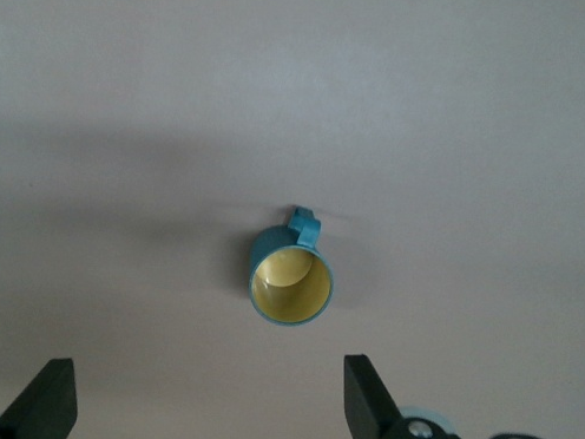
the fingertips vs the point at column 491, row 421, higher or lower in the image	Higher
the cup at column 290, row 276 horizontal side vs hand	Right
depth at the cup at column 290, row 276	53.5 centimeters
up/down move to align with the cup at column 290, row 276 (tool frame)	Down 7.7 centimeters
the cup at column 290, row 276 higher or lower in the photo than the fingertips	Higher
